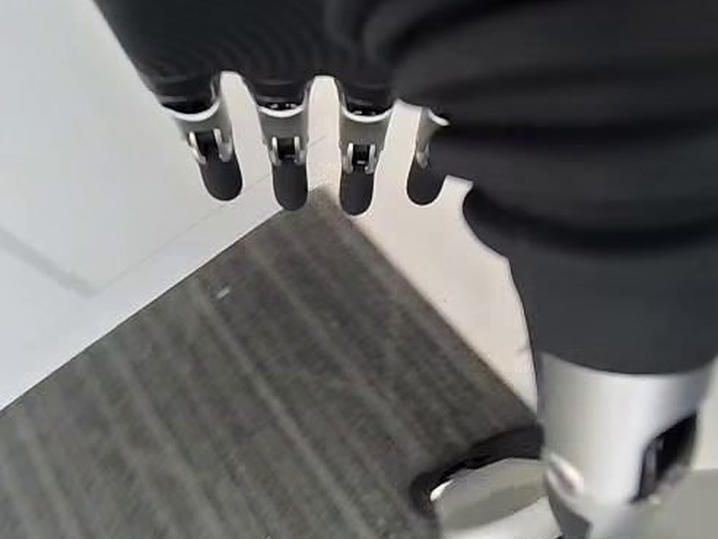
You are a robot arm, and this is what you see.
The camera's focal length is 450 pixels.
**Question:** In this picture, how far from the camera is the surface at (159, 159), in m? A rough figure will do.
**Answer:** 0.55 meters.

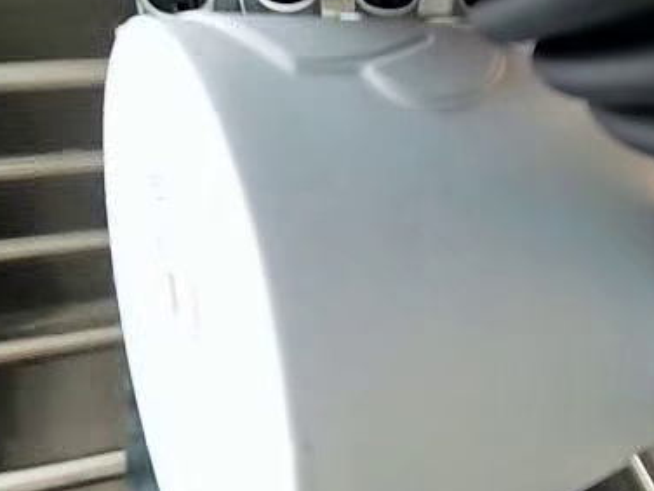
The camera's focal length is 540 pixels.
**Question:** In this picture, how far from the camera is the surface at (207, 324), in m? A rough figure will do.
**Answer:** 0.08 meters.

